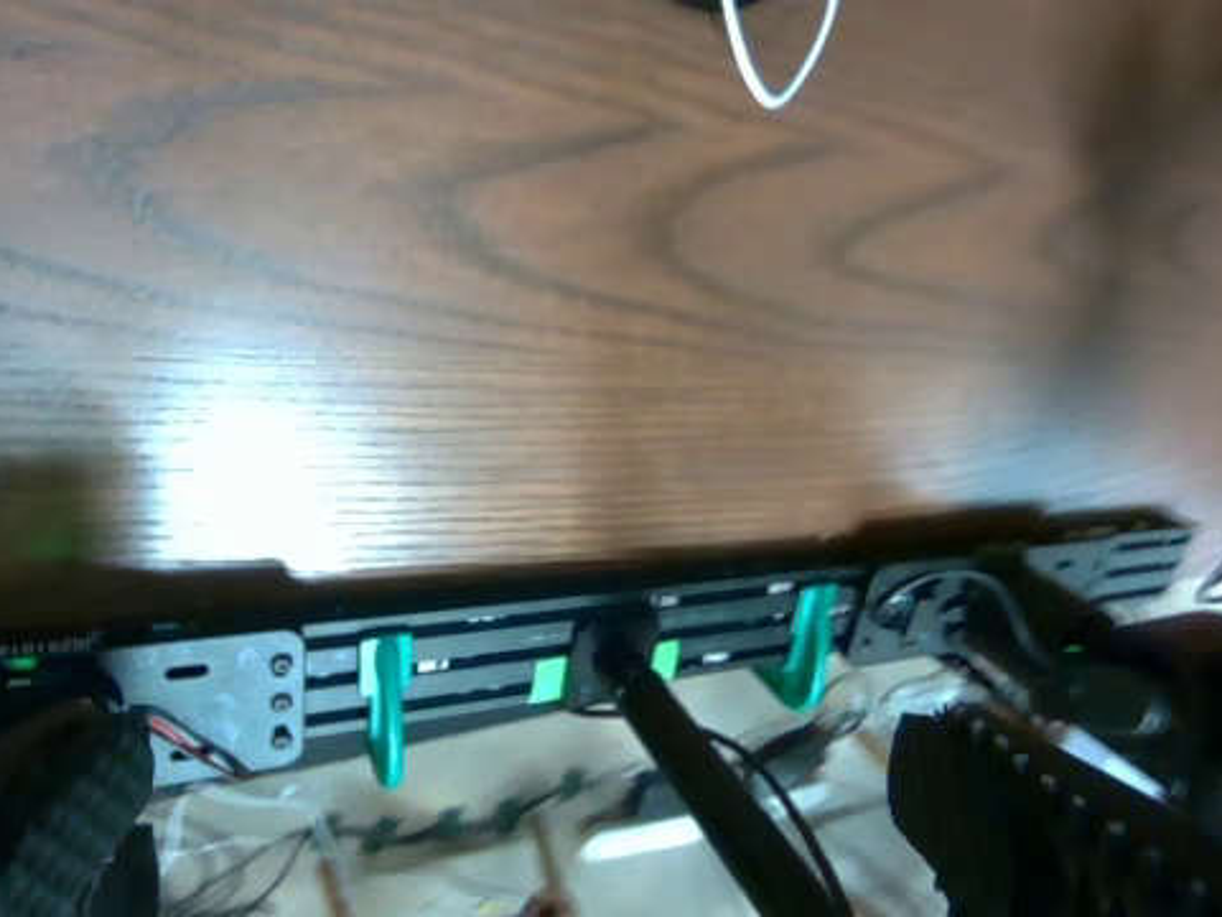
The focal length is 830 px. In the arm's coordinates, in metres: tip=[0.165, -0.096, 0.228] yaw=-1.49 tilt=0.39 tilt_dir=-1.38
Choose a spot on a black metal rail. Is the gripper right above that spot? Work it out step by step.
Black metal rail: pixel (469, 666)
Going straight down, the gripper lands at: (269, 299)
Gap right in the picture ≈ 0.067 m
Gap up in the picture ≈ -0.170 m
Picture right, in the arm's axes = (cos(yaw), sin(yaw)) = (cos(-1.49), sin(-1.49)) = (0.081, -0.997)
Picture up, in the arm's axes = (-sin(yaw), cos(yaw)) = (0.997, 0.081)
Move = gap right × picture right + gap up × picture up = 0.067 × (0.081, -0.997) + (-0.170) × (0.997, 0.081) = (-0.164, -0.081) m
New position = tip + move = (0.165, -0.096) + (-0.164, -0.081) = (0.001, -0.177) m
Length of the move = √((-0.164)² + (-0.081)²) = 0.183 m
Lined up (within 0.02 m)? 0.183 ≥ 0.02, so no
